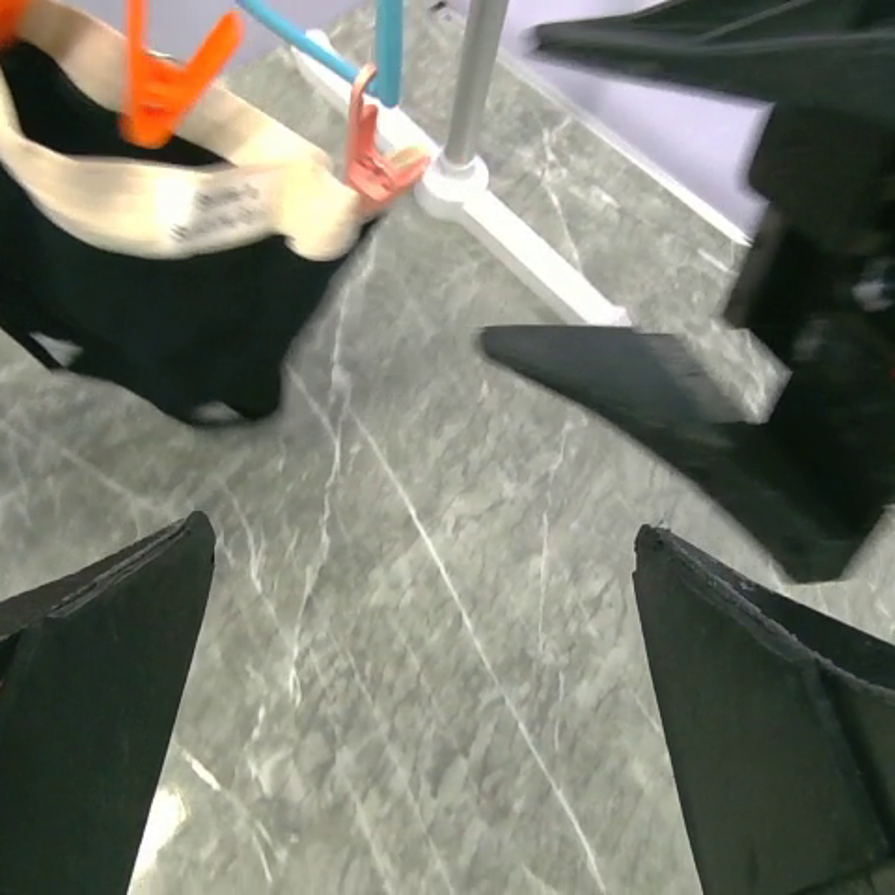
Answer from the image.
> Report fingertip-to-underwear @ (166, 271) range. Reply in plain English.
Straight-line range from the fingertips to the underwear @ (166, 271): 20.9 centimetres.
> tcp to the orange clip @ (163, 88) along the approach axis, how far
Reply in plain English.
To be level with the orange clip @ (163, 88), the gripper must still advance 16.0 centimetres.
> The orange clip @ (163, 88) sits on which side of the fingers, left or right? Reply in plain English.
With the gripper as reference, the orange clip @ (163, 88) sits to the left.
